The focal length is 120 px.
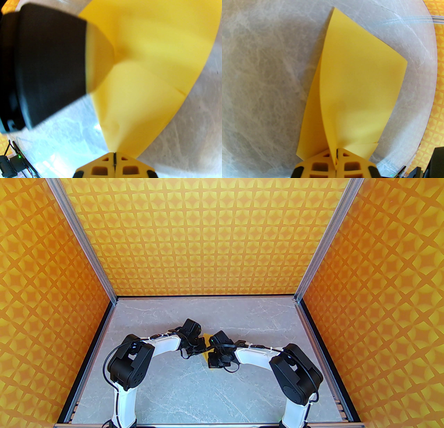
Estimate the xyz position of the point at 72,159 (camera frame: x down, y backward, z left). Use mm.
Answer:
(91, -123, 51)

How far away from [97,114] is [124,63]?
4.6cm

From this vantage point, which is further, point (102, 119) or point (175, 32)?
point (102, 119)

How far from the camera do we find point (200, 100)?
6.2 cm

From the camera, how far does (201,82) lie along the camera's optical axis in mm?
61

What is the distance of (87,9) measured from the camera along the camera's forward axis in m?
0.093

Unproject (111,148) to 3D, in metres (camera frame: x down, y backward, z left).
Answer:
(0.053, -0.095, 0.000)

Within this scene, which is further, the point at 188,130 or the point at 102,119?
the point at 102,119

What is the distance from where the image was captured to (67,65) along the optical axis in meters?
0.044

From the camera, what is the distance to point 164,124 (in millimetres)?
75

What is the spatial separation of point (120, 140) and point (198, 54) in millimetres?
91

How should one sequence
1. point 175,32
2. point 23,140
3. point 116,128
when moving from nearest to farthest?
1. point 175,32
2. point 116,128
3. point 23,140

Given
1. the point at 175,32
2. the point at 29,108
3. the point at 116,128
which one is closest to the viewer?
the point at 29,108

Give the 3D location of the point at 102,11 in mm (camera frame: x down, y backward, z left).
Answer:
(-70, -87, 8)

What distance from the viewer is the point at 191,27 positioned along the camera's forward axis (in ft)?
0.192

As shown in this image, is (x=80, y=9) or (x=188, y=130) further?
(x=80, y=9)

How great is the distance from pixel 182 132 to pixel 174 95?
0.094 feet

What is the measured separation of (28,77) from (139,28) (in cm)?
7.8

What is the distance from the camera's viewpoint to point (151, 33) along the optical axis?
0.073 metres

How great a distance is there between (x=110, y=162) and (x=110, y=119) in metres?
0.035

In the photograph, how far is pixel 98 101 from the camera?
3.75 inches

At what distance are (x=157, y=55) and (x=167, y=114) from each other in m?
0.041

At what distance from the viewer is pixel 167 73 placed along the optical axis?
72 millimetres
